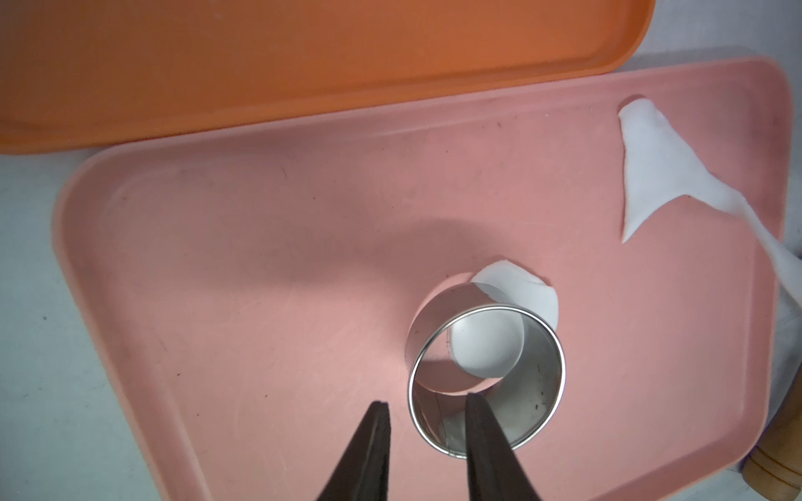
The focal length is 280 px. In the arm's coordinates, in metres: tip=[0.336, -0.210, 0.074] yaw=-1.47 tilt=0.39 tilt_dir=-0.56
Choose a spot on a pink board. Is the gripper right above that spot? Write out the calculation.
Pink board: pixel (255, 249)
Spot straight below the gripper: (381, 334)
Gap right in the picture ≈ -0.057 m
Gap up in the picture ≈ 0.045 m
Picture right, in the arm's axes = (cos(yaw), sin(yaw)) = (cos(-1.47), sin(-1.47)) = (0.101, -0.995)
Picture up, in the arm's axes = (-sin(yaw), cos(yaw)) = (0.995, 0.101)
Move = gap right * picture right + gap up * picture up = -0.057 * (0.101, -0.995) + 0.045 * (0.995, 0.101) = (0.039, 0.061) m
New position = tip + move = (0.336, -0.210) + (0.039, 0.061) = (0.375, -0.149) m
Distance to move = sqrt(0.039^2 + 0.061^2) = 0.072 m
Lined up (within 0.02 m)? 0.072 >= 0.02, so no
